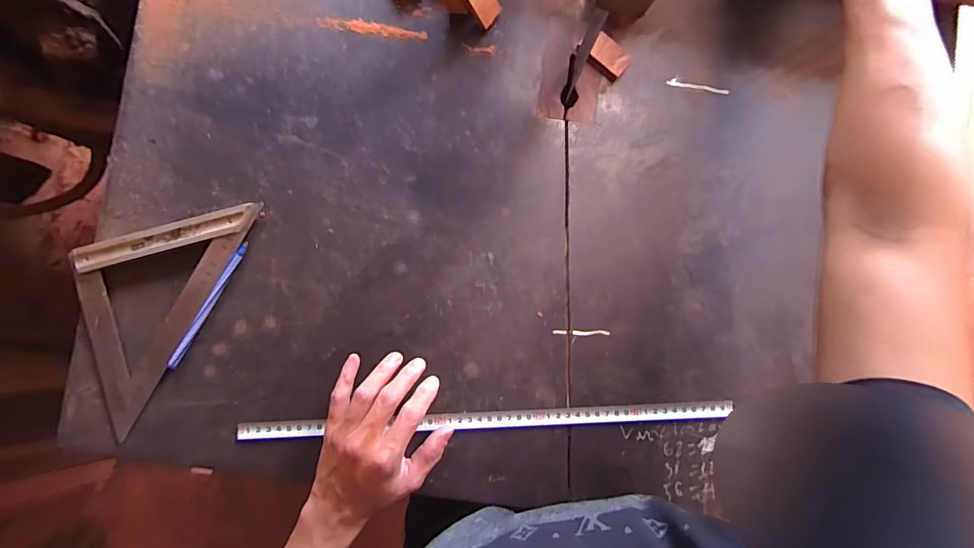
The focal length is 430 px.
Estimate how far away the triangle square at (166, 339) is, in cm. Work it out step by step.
Opposite edges: (261, 202), (117, 442)
Real size ≈ 27.4 cm
Apparent size = √((261 - 117)² + (442 - 202)²) = 280 px
Depth = focal length × real size / apparent size = 430 × 27.4 / 280 = 42.1 cm
